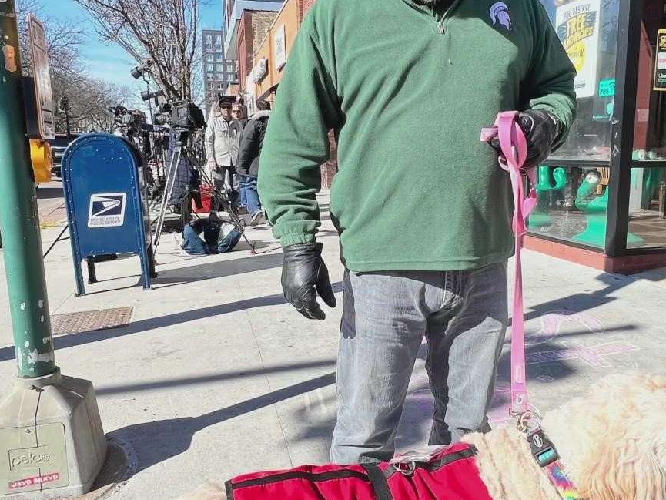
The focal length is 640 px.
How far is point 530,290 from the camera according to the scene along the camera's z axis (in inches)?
221

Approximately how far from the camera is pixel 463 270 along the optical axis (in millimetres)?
2077

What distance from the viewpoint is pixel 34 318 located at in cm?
283

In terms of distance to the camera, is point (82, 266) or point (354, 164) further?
point (82, 266)

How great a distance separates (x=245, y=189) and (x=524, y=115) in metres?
8.71

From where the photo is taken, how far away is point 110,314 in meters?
5.68

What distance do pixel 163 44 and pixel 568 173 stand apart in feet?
40.2

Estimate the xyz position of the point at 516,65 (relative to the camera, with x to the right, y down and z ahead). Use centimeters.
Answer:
(61, -60, 213)

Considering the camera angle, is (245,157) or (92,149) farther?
(245,157)

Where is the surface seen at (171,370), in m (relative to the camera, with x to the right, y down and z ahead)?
(-1.04, 0.79, 4.20)

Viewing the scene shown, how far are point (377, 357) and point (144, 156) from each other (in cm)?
866

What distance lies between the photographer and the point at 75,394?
2.86 m

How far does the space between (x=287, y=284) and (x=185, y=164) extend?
25.0 ft

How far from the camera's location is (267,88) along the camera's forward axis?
25228 mm

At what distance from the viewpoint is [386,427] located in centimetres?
219

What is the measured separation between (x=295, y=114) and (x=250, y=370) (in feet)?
7.69

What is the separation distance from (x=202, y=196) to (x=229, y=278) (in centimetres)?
479

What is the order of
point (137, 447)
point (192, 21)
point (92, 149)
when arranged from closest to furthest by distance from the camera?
point (137, 447)
point (92, 149)
point (192, 21)

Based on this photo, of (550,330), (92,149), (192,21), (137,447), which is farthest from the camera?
(192,21)

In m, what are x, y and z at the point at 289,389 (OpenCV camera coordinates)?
(-0.25, 0.83, 3.79)

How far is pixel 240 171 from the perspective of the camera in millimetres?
8684

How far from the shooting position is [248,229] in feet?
35.3

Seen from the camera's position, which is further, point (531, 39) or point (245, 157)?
point (245, 157)
